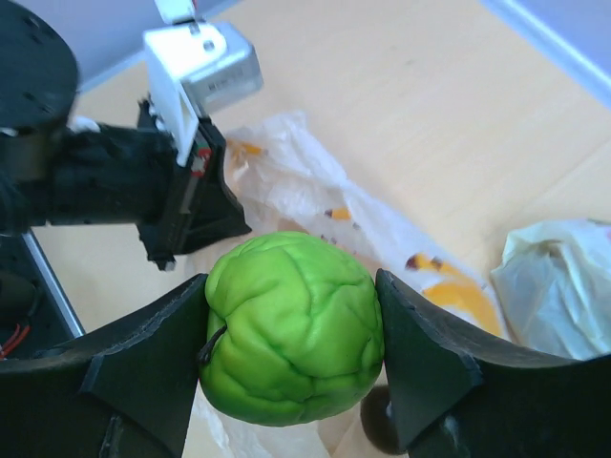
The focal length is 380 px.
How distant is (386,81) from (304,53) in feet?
0.414

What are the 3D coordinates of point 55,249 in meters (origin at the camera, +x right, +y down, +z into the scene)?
(-0.316, 0.022, 0.470)

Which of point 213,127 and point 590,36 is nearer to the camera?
point 213,127

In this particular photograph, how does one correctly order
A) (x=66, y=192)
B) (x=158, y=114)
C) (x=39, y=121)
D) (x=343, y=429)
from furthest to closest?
1. (x=343, y=429)
2. (x=158, y=114)
3. (x=66, y=192)
4. (x=39, y=121)

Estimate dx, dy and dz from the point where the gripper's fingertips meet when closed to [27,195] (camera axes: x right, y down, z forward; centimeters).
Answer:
(-12.9, -3.7, 3.0)

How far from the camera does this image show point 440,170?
47.8cm

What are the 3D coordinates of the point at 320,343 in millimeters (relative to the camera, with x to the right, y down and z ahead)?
(4, 32, 107)

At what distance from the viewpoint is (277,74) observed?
1.757 feet

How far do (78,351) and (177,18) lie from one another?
0.189 m

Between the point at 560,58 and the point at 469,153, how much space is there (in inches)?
8.31

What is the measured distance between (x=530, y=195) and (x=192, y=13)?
432 millimetres

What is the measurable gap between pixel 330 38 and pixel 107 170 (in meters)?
0.449

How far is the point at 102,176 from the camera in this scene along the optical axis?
0.678 ft

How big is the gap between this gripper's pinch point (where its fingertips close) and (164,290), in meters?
0.345

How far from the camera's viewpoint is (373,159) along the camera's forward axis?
48.6cm

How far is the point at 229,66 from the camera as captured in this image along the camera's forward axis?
189mm

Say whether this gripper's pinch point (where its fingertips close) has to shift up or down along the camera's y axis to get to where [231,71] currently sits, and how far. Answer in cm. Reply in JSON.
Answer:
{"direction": "up", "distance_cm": 10.1}

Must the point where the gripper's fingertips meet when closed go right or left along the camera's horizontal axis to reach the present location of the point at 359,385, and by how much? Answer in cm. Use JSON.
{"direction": "right", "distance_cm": 2.1}

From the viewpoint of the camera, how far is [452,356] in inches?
2.70

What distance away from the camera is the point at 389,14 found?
561 mm

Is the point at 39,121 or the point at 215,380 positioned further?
the point at 39,121

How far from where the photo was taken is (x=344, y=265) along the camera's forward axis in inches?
5.05

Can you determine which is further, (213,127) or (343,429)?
(343,429)

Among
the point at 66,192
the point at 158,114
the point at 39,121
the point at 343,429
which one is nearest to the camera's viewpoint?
the point at 39,121

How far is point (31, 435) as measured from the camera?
5.5cm

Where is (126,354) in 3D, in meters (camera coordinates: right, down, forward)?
(-0.037, 0.025, 0.077)

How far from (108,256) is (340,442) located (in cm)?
34.6
